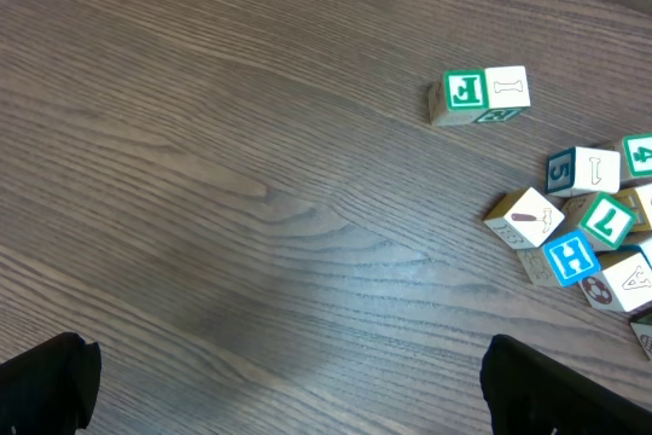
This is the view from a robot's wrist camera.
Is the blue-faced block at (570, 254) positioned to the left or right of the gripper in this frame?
right

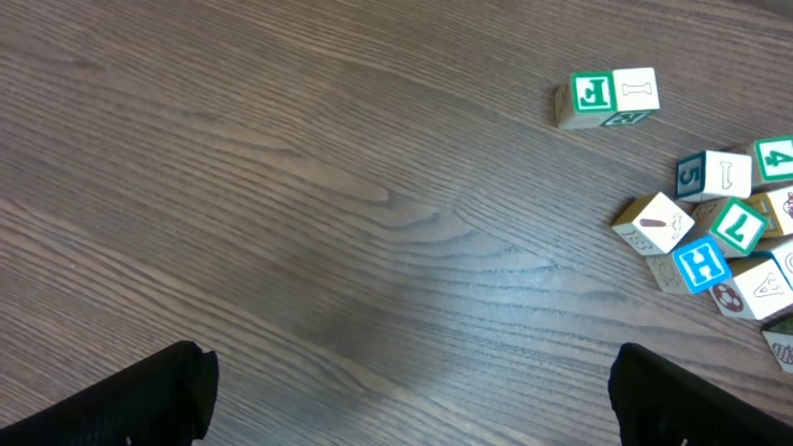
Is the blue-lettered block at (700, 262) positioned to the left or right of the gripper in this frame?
right

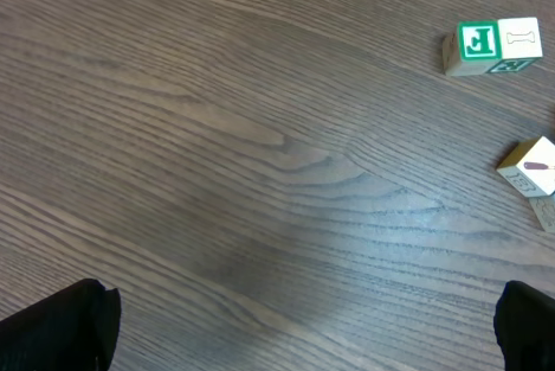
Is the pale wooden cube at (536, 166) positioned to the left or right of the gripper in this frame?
right

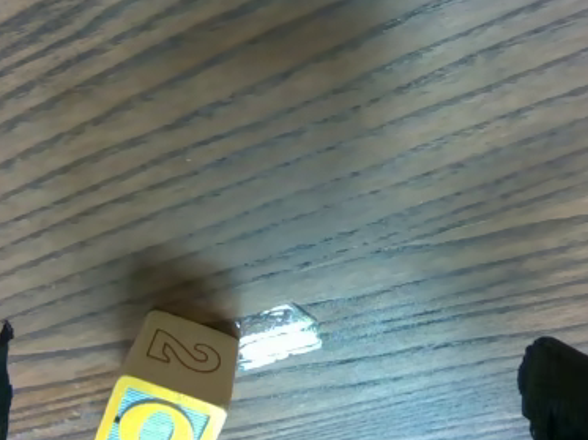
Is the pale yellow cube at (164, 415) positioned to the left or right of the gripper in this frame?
left

